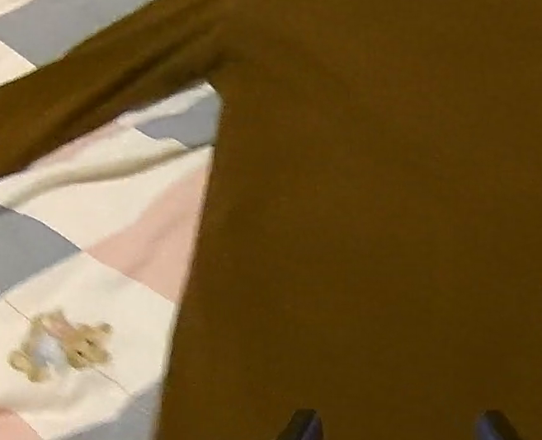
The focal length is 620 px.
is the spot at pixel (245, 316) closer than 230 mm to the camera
nope
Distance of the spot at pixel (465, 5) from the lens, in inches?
15.8
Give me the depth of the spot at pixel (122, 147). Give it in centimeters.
44.8
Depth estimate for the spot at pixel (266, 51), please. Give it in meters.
0.434
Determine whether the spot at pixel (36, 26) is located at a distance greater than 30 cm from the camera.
yep
